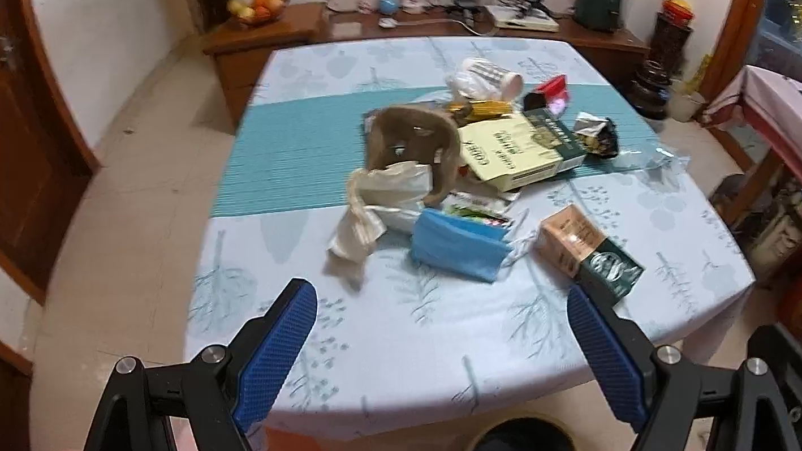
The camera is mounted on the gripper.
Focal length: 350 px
[INFO] paper cup position in the image: (492, 75)
[INFO] yellow carton position in the image: (508, 157)
[INFO] table (x, y): (452, 348)
